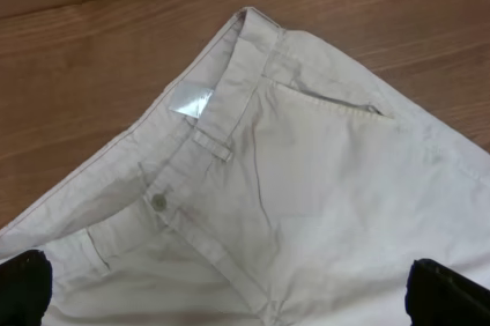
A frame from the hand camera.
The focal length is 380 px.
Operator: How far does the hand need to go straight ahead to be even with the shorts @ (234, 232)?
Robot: 0.254 m
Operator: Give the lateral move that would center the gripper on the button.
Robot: left 0.081 m
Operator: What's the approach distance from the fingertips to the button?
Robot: 0.276 m
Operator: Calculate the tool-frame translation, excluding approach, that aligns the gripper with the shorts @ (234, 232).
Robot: right 0.003 m, down 0.201 m
